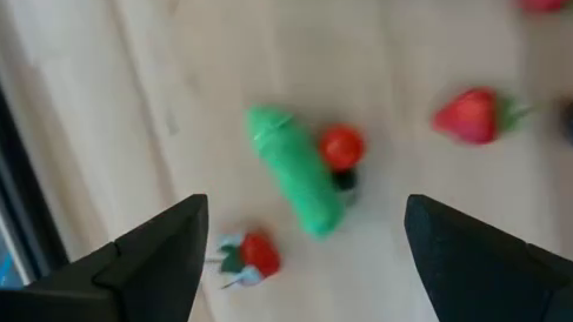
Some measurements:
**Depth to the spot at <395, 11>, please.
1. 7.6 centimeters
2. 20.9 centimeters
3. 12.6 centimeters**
2

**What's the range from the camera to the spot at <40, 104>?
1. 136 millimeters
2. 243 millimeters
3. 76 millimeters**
2

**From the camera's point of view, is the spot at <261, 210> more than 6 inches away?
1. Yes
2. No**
1

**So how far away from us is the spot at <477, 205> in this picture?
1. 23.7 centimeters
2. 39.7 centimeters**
1

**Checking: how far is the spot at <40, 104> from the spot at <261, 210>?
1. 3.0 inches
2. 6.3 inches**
2

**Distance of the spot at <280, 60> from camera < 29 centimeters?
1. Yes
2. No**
1

